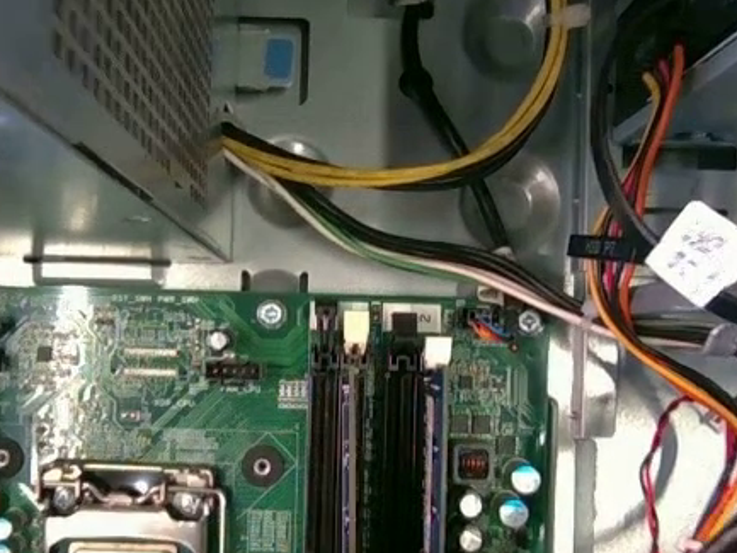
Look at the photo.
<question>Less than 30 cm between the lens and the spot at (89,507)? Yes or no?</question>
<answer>yes</answer>
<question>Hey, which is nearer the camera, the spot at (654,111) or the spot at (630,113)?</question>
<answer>the spot at (654,111)</answer>
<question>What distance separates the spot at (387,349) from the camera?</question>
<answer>18.4 cm</answer>
